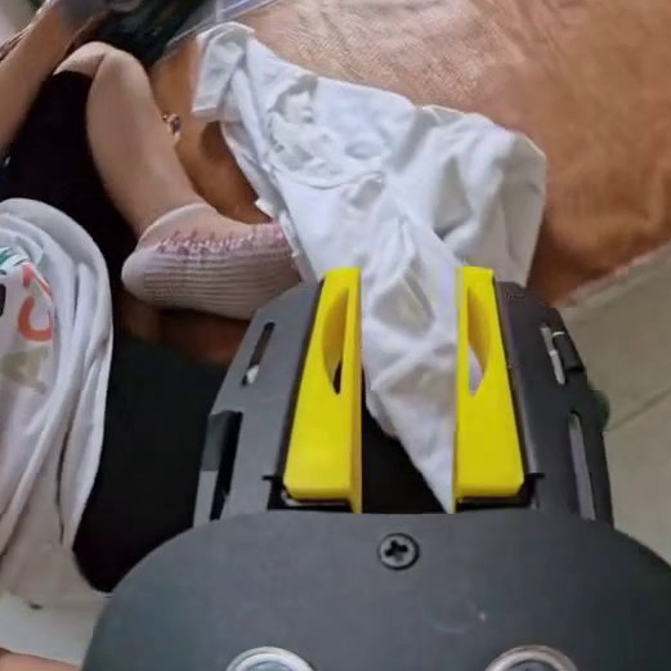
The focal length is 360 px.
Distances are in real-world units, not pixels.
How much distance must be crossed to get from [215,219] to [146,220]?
14.1 centimetres

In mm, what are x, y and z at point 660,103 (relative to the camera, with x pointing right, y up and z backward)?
(492, 355, -329)

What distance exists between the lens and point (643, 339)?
2.720ft

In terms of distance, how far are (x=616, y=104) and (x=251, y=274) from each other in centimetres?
58.3

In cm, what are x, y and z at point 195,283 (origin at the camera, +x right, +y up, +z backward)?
(-18.2, 6.0, -45.5)

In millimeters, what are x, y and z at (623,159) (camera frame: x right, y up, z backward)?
(388, 237, -348)

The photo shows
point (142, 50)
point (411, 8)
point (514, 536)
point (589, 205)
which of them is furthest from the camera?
point (142, 50)

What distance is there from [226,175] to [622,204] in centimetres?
60.0

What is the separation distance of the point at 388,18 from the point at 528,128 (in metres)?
0.371

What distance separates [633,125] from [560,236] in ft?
0.781

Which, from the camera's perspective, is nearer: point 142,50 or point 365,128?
point 365,128

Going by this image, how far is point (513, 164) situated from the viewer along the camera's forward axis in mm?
336

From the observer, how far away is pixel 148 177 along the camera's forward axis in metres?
0.529

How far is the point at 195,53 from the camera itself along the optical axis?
2.113ft

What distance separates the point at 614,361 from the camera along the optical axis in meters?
0.861

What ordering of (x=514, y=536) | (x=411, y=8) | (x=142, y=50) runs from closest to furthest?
(x=514, y=536) < (x=411, y=8) < (x=142, y=50)

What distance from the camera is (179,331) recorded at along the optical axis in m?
0.529

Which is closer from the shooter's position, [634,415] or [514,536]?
[514,536]

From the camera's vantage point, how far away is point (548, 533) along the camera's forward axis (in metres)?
0.046

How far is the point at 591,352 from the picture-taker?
0.889 metres

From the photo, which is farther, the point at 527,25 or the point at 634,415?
the point at 634,415

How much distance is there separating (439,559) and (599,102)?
2.027ft

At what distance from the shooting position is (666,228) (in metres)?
0.327
